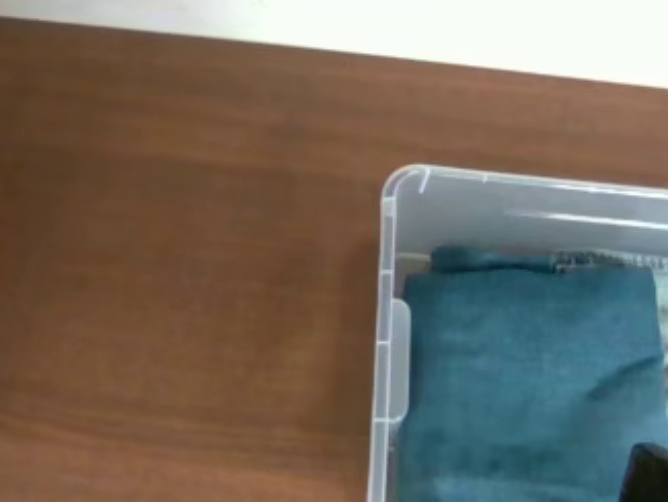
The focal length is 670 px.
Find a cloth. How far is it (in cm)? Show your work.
Location: (537, 398)
Endpoints: (410, 398), (664, 412)
Apparent size = √((664 - 410)² + (412 - 398)²) = 254 px
True size ≈ 18.1 cm
Distance = focal length × true size / apparent size = 670 × 18.1 / 254 = 47.7 cm
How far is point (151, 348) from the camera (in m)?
0.57
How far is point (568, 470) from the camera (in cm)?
44.6
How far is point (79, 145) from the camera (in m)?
0.65
